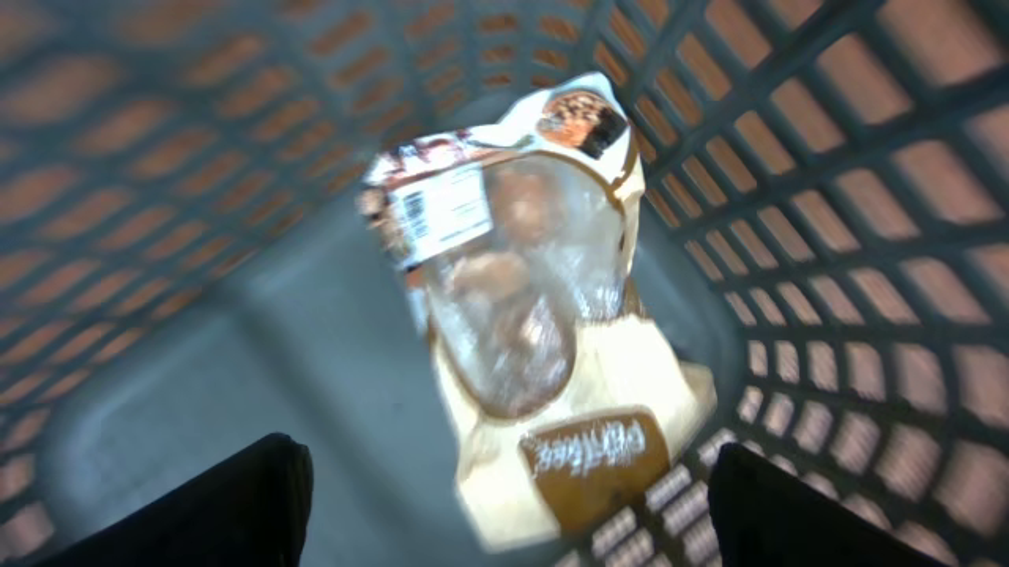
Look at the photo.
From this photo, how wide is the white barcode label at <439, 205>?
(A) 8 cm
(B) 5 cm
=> B
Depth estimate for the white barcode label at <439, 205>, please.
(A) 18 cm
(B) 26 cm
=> B
